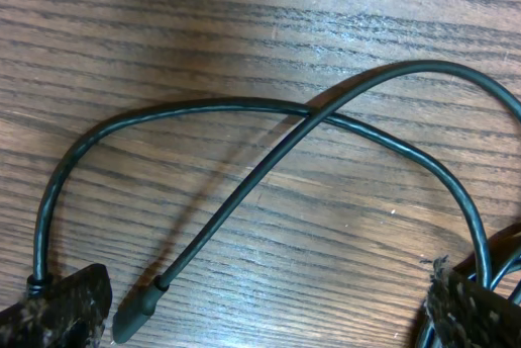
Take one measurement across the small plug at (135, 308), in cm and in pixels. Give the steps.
True size ~ 1.0 cm
Edge pixels: (128, 301), (147, 320)
Size in the image = sqrt((147 - 128)**2 + (320 - 301)**2) = 27 px
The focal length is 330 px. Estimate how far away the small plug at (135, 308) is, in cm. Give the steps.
Distance = focal length * true size / size in the image = 330 * 1.0 / 27 = 12.2 cm
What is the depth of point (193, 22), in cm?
10.4
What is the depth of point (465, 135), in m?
0.123
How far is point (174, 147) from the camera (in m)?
0.116
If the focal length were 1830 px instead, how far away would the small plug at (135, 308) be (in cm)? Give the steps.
Distance = focal length * true size / size in the image = 1830 * 1.0 / 27 = 67.8 cm
